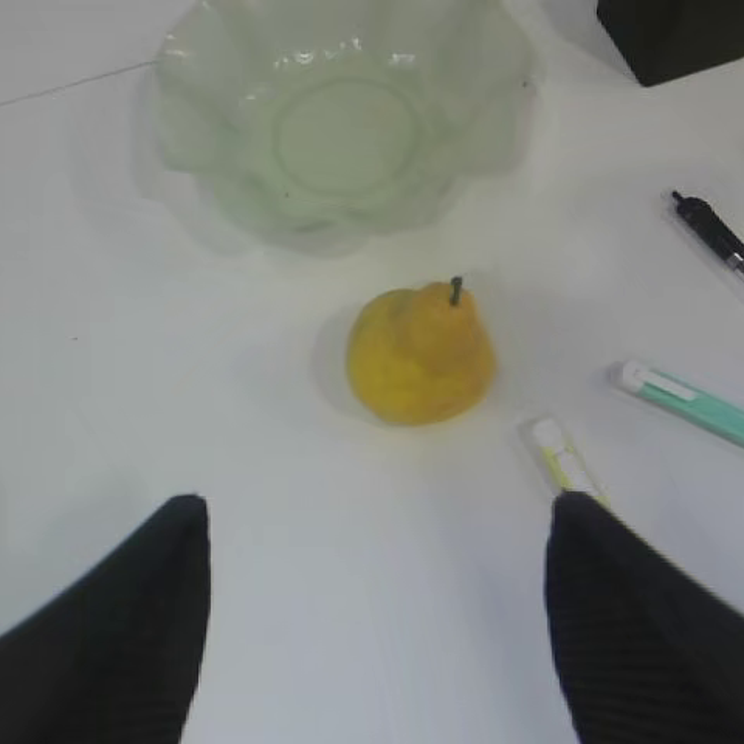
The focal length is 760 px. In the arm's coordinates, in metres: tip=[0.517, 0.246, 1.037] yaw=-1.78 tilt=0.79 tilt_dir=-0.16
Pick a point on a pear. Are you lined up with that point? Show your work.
Pear: pixel (420, 357)
Going straight down, the gripper lands at: (393, 644)
Error right in the image: about 0.014 m
Error up in the image: about 0.121 m
Image right, in the arm's axes = (cos(yaw), sin(yaw)) = (cos(-1.78), sin(-1.78)) = (-0.208, -0.978)
Image up, in the arm's axes = (-sin(yaw), cos(yaw)) = (0.978, -0.208)
Move = error right * image right + error up * image up = 0.014 * (-0.208, -0.978) + 0.121 * (0.978, -0.208) = (0.115, -0.039) m
Target = tip + move = (0.517, 0.246) + (0.115, -0.039) = (0.632, 0.207) m
Distance to move = sqrt(0.115^2 + (-0.039)^2) = 0.121 m
Lined up (within 0.02 m)? 0.121 >= 0.02, so no
